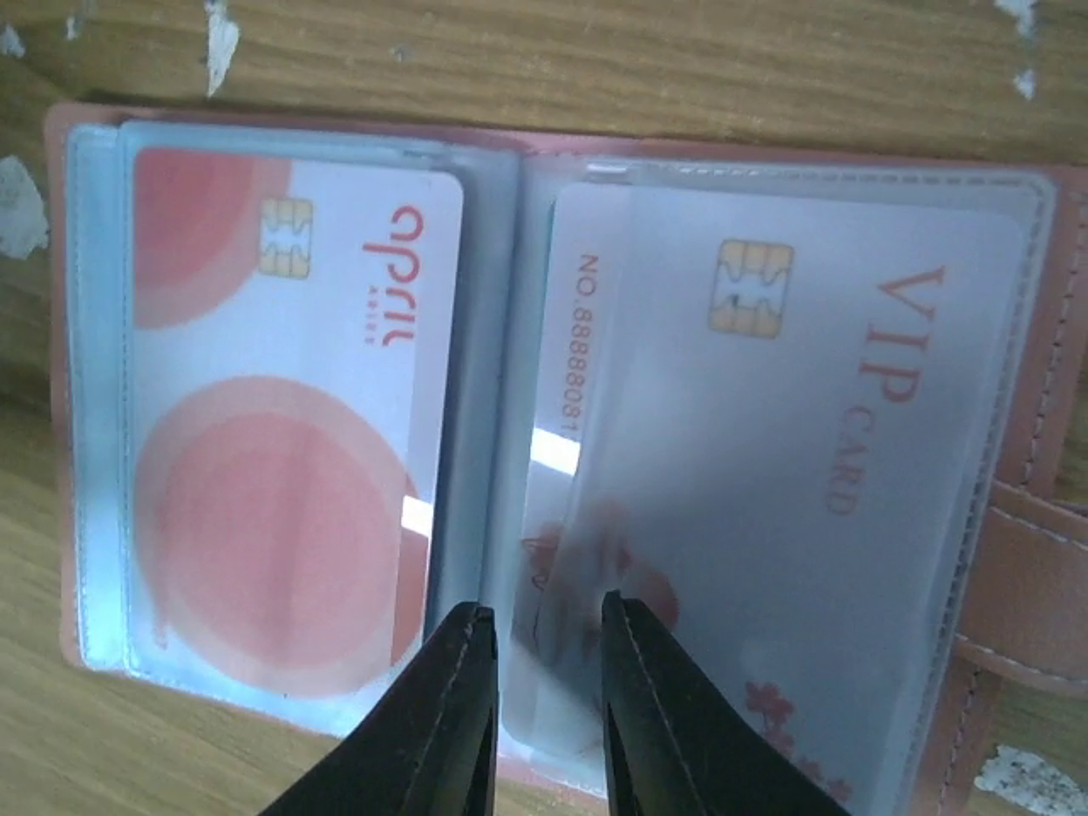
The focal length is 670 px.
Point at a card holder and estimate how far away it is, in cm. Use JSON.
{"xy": [711, 458], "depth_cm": 8.6}
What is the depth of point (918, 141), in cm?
8.6
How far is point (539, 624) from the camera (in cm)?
9.9
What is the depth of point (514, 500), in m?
0.10
